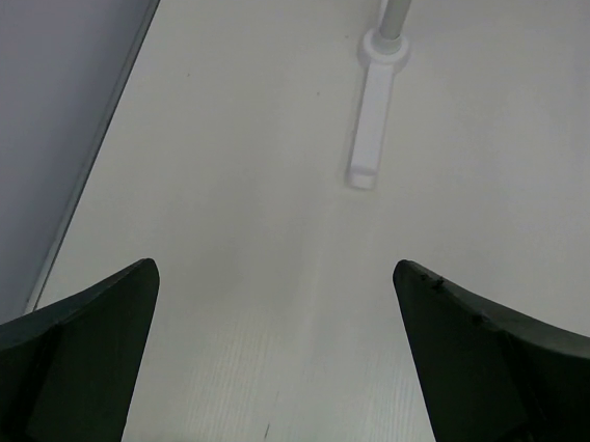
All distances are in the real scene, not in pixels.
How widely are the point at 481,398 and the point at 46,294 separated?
475mm

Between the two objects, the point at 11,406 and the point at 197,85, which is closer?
the point at 11,406

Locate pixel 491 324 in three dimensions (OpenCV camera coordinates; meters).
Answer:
(0.043, 0.023, 0.089)

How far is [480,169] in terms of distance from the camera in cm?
46.1

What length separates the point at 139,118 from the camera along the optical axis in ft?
1.635

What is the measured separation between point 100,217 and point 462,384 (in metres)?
0.453

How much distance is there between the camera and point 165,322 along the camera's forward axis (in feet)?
1.397

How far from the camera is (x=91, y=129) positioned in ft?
1.668

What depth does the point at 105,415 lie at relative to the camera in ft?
0.345

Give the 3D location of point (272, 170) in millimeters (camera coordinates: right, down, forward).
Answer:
(-26, -59, 471)

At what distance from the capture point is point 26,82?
1.356 ft

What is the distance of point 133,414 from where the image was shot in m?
0.401

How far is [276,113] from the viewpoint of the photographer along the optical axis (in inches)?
19.36

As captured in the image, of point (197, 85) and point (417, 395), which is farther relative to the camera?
point (197, 85)

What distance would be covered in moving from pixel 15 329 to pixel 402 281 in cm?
11.8

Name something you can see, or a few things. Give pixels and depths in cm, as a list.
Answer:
- bench [263, 123]: 48.9 cm

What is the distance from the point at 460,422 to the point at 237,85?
0.475 metres

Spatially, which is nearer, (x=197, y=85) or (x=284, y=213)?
(x=284, y=213)
